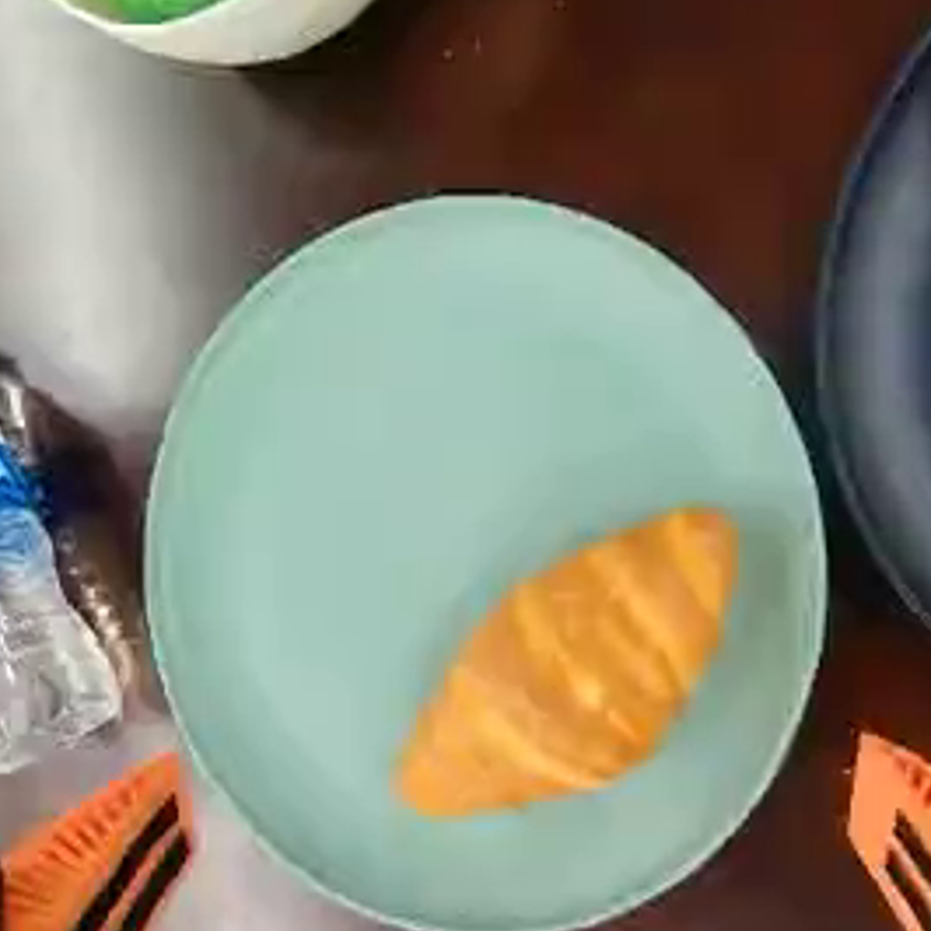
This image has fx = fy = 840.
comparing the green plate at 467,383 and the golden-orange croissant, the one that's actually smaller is the golden-orange croissant.
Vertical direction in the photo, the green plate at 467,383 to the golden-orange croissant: down.
